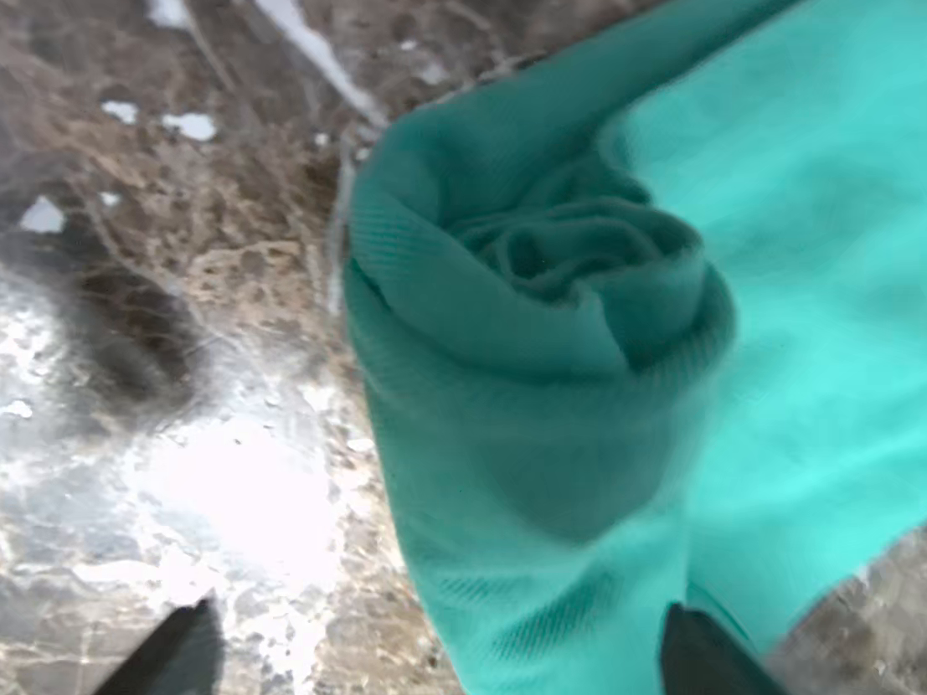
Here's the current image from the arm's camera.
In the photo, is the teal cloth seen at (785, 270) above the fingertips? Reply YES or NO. YES.
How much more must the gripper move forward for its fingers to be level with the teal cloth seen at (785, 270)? 0.085 meters.
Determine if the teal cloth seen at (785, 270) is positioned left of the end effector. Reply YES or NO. NO.
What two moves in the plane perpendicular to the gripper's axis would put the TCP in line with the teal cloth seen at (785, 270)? Right 0.093 meters / up 0.028 meters.
